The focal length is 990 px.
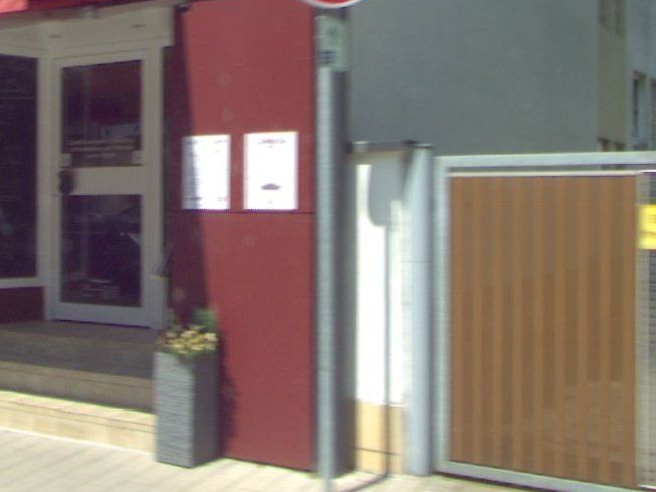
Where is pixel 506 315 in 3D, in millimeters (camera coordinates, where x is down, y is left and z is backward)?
(341, -901, -5423)

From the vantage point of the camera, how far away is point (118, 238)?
854 cm

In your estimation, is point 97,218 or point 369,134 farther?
point 97,218

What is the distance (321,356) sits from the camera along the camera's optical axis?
5353mm

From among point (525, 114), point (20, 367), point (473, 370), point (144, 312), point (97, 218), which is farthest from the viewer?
point (97, 218)

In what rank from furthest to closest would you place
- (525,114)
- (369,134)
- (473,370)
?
1. (525,114)
2. (369,134)
3. (473,370)

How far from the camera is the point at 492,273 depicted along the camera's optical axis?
17.8 feet

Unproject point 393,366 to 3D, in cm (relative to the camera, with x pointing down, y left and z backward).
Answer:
(63, -33, -554)

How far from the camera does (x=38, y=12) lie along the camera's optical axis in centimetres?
647

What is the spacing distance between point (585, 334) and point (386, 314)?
1.00 m

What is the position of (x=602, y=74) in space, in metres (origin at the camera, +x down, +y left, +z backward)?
(-1.95, -3.17, -12.42)

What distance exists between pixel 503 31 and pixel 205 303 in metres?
4.14

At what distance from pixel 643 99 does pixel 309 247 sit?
10.8 m

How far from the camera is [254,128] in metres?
5.59

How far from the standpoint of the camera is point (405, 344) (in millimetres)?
5563

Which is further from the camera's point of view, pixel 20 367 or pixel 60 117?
pixel 60 117

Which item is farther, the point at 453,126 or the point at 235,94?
the point at 453,126

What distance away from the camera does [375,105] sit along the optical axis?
6137mm

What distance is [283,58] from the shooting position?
5.38 meters

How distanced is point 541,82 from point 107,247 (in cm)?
438

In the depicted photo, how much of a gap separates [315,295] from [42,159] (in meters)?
3.25

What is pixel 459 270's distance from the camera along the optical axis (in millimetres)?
5505

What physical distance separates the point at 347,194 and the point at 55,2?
2443 millimetres
